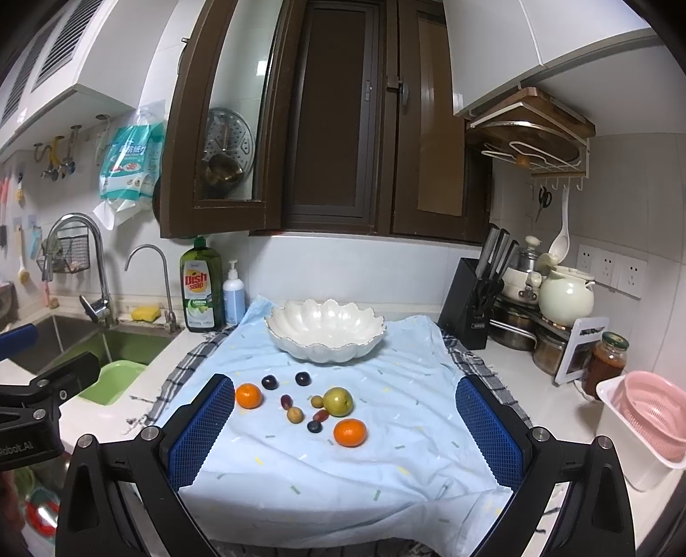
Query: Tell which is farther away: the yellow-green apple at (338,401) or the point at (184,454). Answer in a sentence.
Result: Out of the yellow-green apple at (338,401) and the point at (184,454), the one further from the camera is the yellow-green apple at (338,401).
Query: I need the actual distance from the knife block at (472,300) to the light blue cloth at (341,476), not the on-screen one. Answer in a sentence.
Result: A string stretched from the knife block at (472,300) to the light blue cloth at (341,476) would measure 52.0 centimetres.
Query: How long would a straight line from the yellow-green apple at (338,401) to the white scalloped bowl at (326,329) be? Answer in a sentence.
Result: The estimated distance from the white scalloped bowl at (326,329) to the yellow-green apple at (338,401) is 33.3 centimetres.
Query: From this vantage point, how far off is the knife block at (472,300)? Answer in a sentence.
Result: Relative to the camera, the knife block at (472,300) sits at a depth of 62.6 centimetres.
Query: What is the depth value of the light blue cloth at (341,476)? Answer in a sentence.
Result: Relative to the camera, the light blue cloth at (341,476) sits at a depth of 27.6 centimetres.
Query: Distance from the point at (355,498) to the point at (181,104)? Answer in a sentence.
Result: In the real scene, the point at (181,104) and the point at (355,498) are separated by 72.7 centimetres, point to point.
